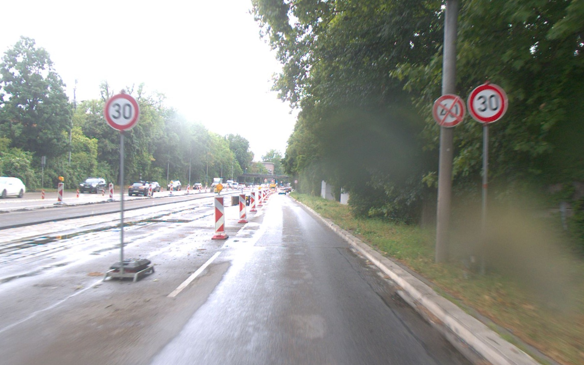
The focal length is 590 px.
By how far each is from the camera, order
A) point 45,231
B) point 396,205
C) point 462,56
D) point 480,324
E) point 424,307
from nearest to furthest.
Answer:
1. point 480,324
2. point 424,307
3. point 462,56
4. point 45,231
5. point 396,205

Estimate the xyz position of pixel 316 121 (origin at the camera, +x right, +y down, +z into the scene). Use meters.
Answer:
(1.24, -2.93, 29.82)

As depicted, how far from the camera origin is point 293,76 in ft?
105

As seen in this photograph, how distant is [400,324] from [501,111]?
20.4ft

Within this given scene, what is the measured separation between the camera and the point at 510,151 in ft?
41.3

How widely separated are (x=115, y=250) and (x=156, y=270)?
12.7 ft

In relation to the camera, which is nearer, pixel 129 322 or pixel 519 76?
pixel 129 322

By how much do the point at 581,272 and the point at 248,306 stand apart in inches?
213

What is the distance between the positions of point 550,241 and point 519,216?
0.84 m

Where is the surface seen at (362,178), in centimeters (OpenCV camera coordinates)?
(318, -18, 2645)

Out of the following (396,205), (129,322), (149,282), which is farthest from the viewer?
(396,205)

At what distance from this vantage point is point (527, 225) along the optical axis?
12423 millimetres

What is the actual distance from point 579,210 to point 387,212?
13.0 metres

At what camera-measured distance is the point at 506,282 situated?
8306 mm

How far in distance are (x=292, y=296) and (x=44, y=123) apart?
56.8 meters

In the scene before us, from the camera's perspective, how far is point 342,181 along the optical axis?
2688 cm

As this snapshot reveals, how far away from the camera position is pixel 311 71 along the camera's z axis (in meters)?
32.9

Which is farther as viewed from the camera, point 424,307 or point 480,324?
point 424,307

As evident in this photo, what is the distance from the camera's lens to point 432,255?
470 inches

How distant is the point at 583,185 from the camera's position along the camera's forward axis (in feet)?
38.9

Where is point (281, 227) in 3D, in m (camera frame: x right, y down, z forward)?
(-0.40, 1.71, 23.15)

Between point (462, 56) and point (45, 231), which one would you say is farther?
point (45, 231)

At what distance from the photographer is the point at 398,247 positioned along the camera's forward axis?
13.6m
